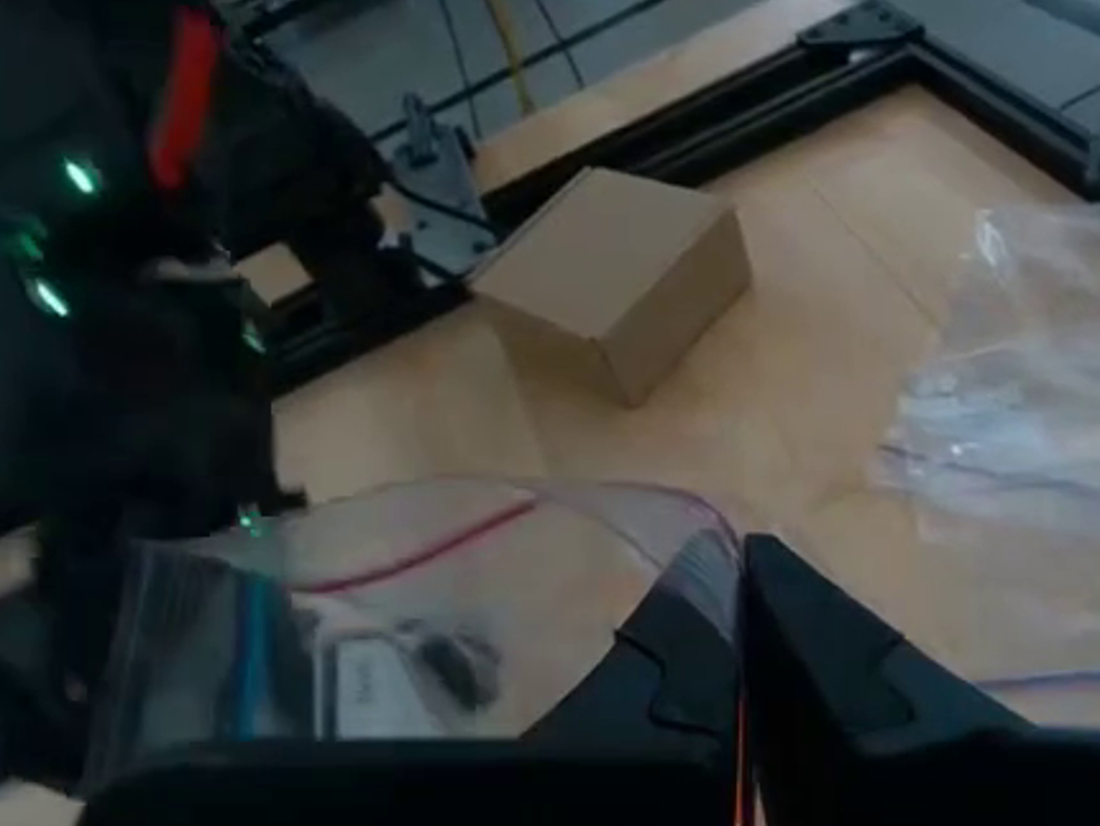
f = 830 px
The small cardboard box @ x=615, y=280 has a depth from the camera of 40.4 cm.
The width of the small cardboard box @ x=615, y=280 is 12.6 cm.
